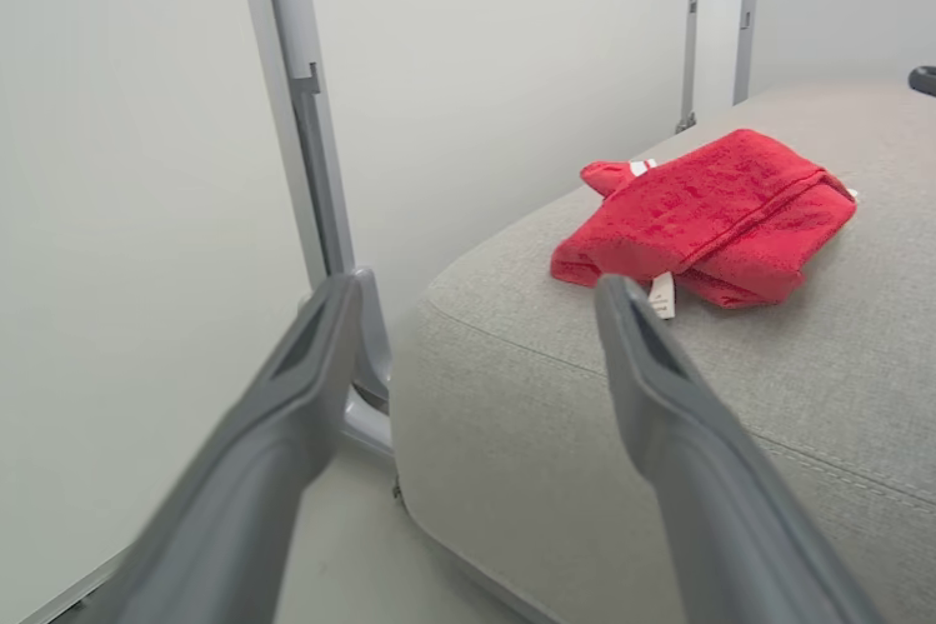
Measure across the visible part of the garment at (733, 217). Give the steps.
Real span ≈ 14.9 cm
Edges: (603, 197), (835, 234)
Span in the image = √((835 − 603)² + (234 − 197)²) = 235 px
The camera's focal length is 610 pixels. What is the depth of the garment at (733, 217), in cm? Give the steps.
Depth = focal length × real span / span in the image = 610 × 14.9 / 235 = 38.7 cm
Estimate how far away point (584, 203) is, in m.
0.636
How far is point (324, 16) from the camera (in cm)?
68.9
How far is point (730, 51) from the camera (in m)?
1.281
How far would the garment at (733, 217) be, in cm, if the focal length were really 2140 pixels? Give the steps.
Depth = focal length × real span / span in the image = 2140 × 14.9 / 235 = 135.7 cm
